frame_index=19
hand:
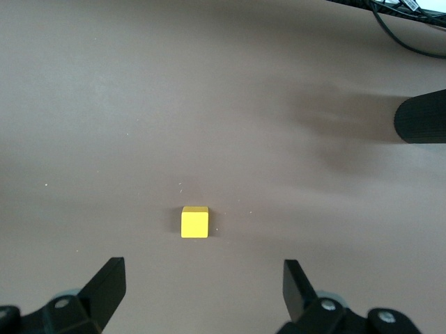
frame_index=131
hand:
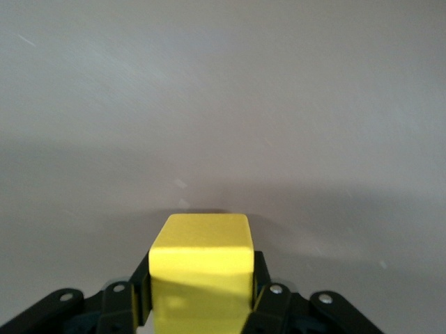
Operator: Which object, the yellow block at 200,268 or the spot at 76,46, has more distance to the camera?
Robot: the spot at 76,46
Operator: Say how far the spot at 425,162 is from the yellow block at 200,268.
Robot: 16.4 centimeters
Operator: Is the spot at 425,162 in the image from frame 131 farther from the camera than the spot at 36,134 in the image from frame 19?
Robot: no
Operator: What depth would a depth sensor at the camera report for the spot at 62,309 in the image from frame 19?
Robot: 10.1 centimeters
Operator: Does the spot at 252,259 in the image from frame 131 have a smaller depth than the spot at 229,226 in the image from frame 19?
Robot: yes
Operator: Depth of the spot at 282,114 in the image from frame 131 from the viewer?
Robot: 17.9 centimeters
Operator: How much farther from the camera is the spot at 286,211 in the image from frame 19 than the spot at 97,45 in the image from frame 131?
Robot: 37.8 centimeters
